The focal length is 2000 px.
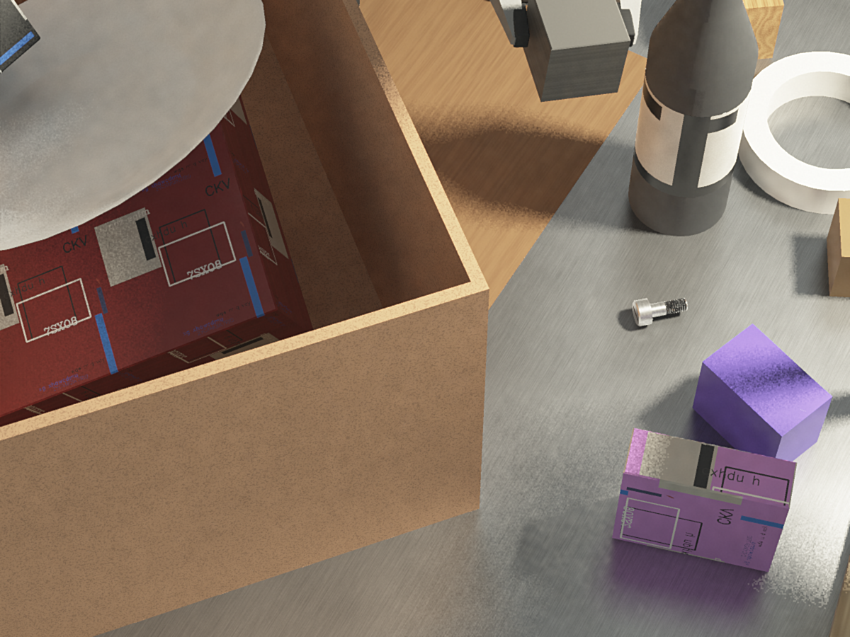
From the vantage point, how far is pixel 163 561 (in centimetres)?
101.8

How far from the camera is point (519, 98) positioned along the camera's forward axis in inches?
49.39

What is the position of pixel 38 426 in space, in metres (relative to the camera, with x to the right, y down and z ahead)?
(-0.170, 0.047, 0.876)

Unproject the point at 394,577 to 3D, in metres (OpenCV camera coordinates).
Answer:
(-0.016, 0.140, 1.077)

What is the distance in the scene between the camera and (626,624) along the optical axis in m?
1.062

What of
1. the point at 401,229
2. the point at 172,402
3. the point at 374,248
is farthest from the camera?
the point at 374,248

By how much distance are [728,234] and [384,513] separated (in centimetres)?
28.9

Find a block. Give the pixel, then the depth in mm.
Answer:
[761, 398], 1079 mm

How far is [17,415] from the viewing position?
1056 mm

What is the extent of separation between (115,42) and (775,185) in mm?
405

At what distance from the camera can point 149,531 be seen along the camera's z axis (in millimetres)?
987

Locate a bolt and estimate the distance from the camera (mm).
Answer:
(656, 309), 1156 mm

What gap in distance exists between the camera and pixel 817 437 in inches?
43.91

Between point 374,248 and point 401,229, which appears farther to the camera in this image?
point 374,248

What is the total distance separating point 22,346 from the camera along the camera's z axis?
3.463 feet

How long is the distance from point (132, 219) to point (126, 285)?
3.6cm

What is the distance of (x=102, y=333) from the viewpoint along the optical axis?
1046 mm

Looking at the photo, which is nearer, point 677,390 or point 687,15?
point 687,15

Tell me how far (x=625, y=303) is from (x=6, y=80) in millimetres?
376
